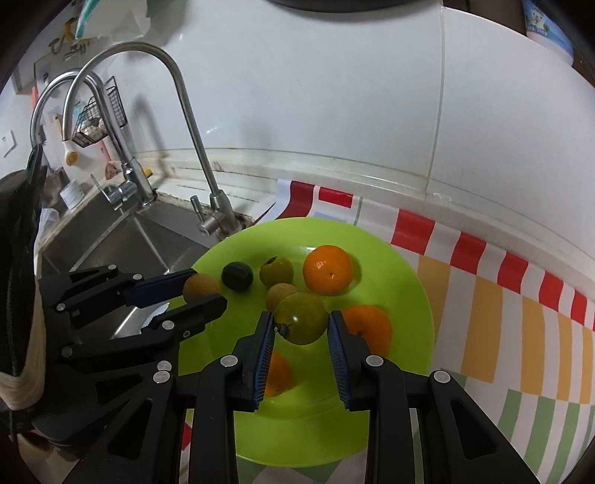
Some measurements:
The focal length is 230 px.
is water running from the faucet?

No.

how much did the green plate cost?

Can't tell from the photo.

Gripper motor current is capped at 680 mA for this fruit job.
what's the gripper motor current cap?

The gripper motor current cap is 680 mA.

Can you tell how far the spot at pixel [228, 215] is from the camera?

268 millimeters

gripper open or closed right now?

Open, with a gap between the fingertips.

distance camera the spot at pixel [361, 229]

214 millimeters

